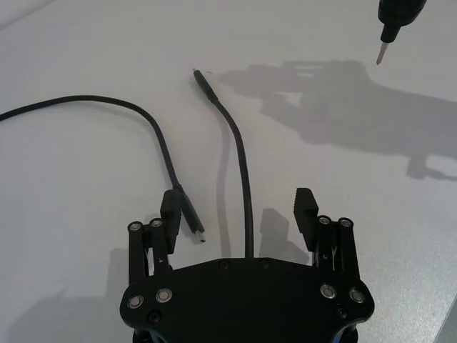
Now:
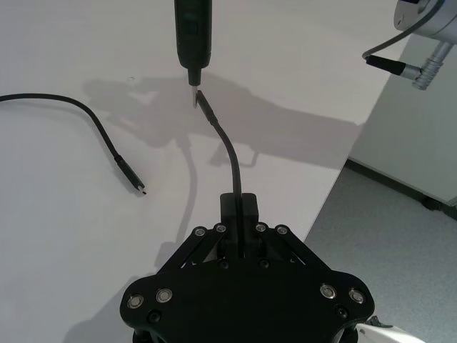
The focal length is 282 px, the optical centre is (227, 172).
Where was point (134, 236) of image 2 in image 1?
hidden
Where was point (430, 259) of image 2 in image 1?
out of view
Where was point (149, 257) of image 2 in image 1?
hidden
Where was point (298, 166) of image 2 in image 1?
[425, 185]
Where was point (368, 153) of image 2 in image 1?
out of view
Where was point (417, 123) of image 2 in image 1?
out of view
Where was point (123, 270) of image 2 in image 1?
hidden
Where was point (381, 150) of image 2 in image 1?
out of view
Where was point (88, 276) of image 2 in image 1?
hidden
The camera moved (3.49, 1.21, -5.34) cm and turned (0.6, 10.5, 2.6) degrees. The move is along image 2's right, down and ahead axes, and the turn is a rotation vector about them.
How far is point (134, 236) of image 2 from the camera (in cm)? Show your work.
In image 1: hidden, so can't triangulate
Depth ≈ 22.0 cm
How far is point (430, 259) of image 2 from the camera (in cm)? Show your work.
In image 1: out of view, so can't triangulate
Depth ≈ 94.2 cm
